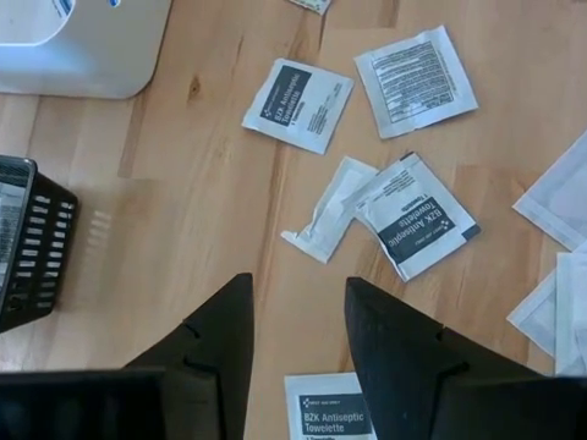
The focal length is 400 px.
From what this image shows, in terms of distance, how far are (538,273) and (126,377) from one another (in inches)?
8.34

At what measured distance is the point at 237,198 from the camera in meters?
0.246

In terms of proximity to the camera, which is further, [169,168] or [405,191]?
[169,168]

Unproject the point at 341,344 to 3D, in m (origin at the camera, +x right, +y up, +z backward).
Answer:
(0.026, -0.067, -0.216)

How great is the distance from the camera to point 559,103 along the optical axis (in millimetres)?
209

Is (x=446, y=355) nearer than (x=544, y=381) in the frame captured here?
No

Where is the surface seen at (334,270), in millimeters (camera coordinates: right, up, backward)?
(23, -28, -224)

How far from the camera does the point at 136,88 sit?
27.3 centimetres

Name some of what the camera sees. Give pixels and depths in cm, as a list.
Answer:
- towelette packet (412, 220): 21.6 cm

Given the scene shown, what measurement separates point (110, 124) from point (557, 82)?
27.9 centimetres

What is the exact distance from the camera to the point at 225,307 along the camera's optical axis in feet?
0.270

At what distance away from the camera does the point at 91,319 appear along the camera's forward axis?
260mm

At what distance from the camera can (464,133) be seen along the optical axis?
0.718 ft

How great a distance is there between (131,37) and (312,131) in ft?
0.437

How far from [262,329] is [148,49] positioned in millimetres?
203

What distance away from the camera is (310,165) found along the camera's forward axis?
0.781 feet

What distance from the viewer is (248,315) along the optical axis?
91 millimetres

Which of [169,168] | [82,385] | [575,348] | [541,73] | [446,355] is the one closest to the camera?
[82,385]
